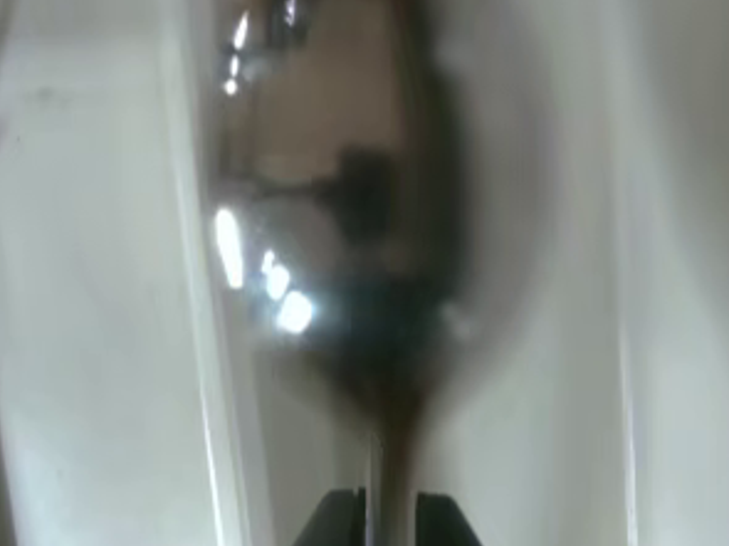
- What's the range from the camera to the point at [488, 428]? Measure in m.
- I'd say 0.199 meters.
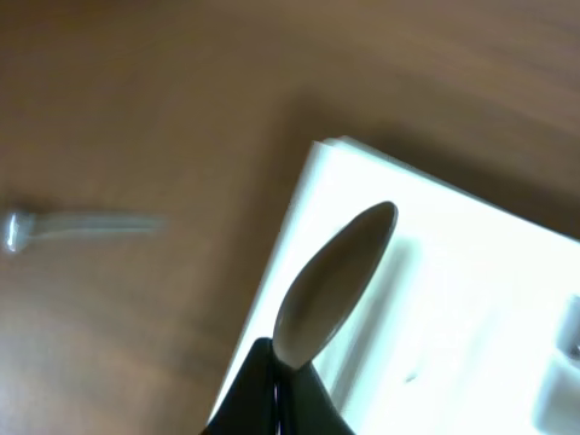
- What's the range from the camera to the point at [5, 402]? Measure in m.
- I'd say 0.282 meters.
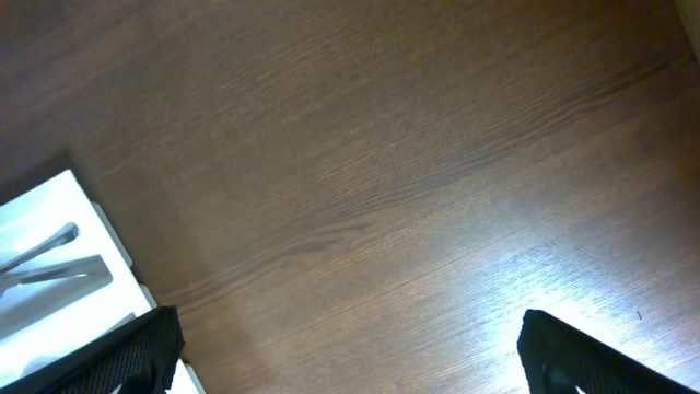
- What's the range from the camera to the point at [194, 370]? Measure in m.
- I'd say 0.399 meters.
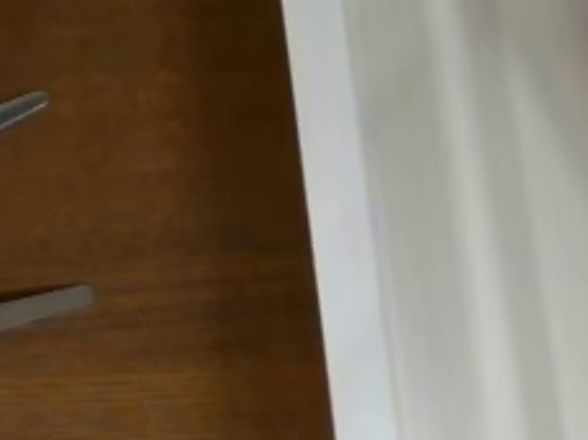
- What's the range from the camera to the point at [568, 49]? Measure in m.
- I'd say 0.245 meters.
